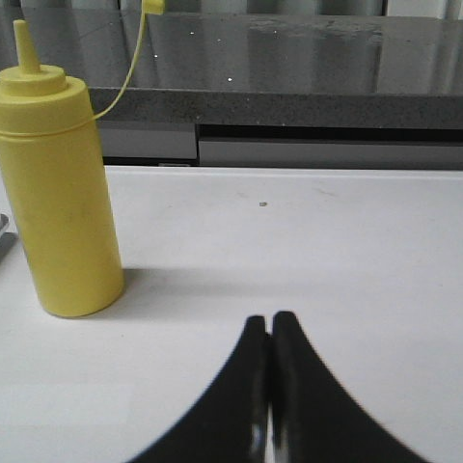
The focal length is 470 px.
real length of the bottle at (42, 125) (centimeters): 19.5
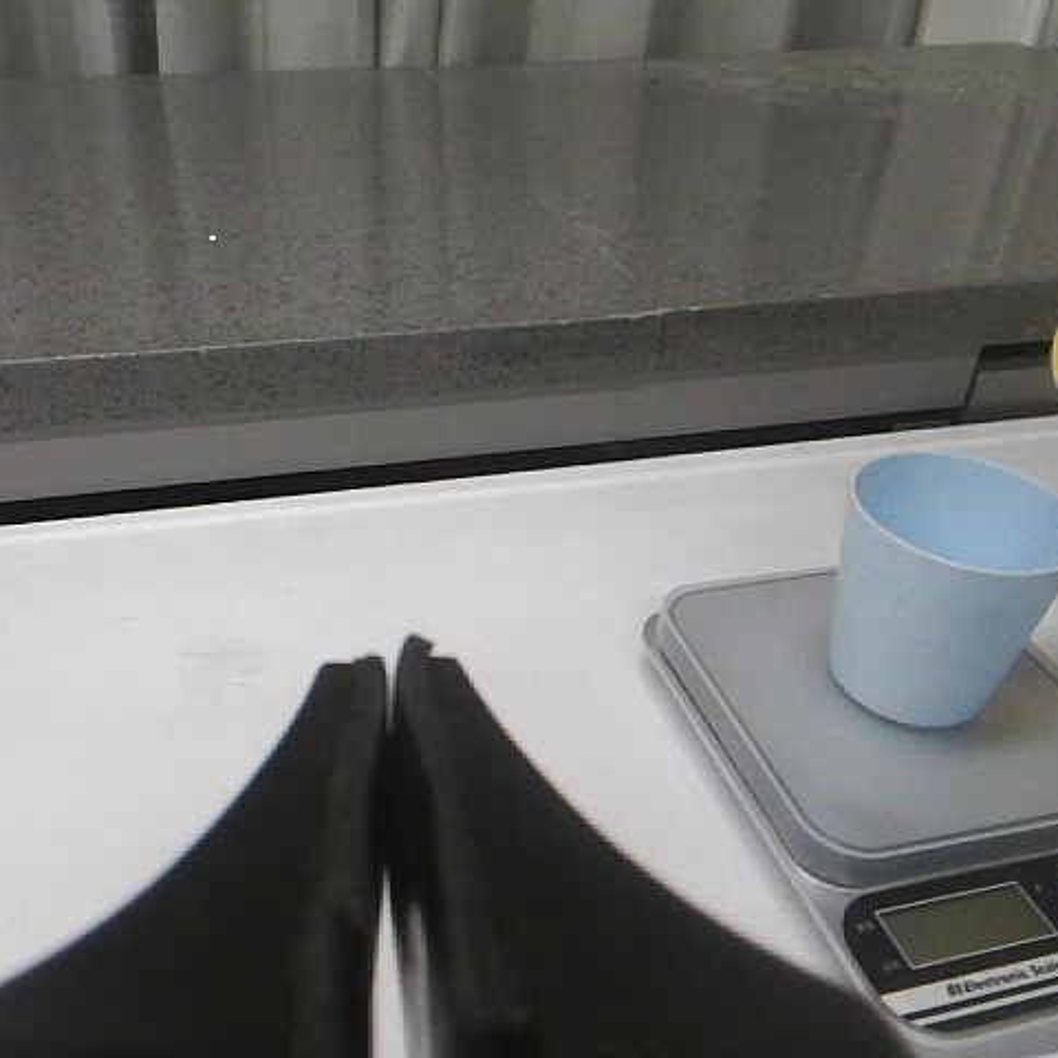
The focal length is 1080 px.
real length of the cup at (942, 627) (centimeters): 9.9
